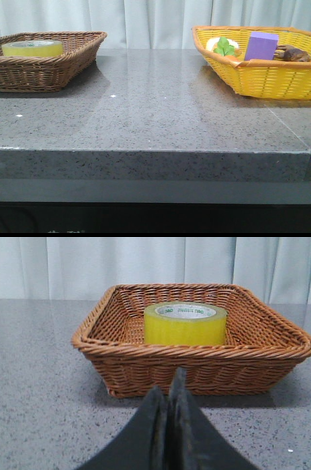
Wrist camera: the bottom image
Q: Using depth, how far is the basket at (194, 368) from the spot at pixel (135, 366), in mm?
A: 56 millimeters
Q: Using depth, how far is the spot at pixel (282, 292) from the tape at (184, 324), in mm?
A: 490 millimeters
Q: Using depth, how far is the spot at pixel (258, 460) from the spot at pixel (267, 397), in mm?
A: 106 millimeters
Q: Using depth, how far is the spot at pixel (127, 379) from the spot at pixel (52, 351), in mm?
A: 192 millimeters
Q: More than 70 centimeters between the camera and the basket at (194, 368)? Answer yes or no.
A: No
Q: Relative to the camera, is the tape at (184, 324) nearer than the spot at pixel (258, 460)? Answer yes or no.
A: No
